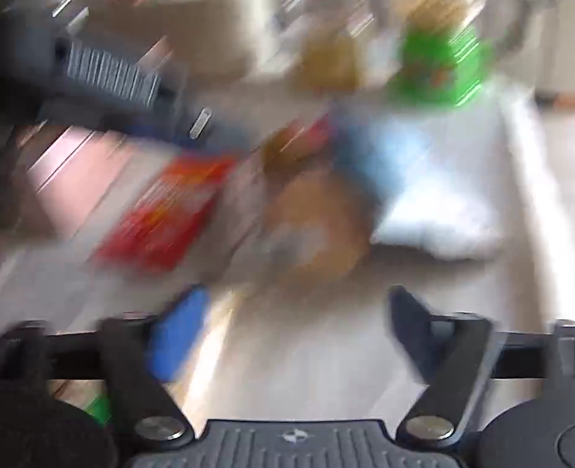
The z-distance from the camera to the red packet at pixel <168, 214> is 308 millimetres.
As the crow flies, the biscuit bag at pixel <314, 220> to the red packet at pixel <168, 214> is 114 millimetres.
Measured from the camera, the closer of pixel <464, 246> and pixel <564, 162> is pixel <464, 246>.
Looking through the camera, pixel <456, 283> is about 246 millimetres away.
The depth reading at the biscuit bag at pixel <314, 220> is 249 millimetres.
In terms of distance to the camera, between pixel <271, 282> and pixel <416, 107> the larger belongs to pixel <416, 107>.
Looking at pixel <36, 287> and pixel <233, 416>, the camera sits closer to pixel <233, 416>.
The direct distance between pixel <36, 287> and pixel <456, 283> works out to 266 millimetres.
